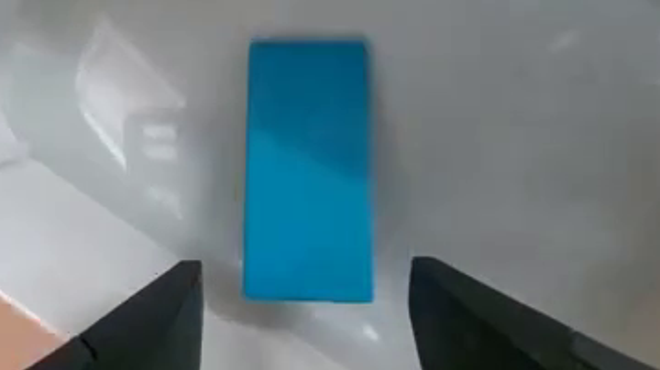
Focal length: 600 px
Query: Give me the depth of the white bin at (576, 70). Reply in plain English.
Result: The white bin at (576, 70) lies at roughly 154 millimeters from the camera.
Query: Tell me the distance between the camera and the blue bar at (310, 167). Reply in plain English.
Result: From the look of it, the blue bar at (310, 167) is 137 millimeters from the camera.
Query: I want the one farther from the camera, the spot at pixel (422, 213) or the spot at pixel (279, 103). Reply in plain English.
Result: Between the spot at pixel (422, 213) and the spot at pixel (279, 103), the object deeper in the scene is the spot at pixel (422, 213).
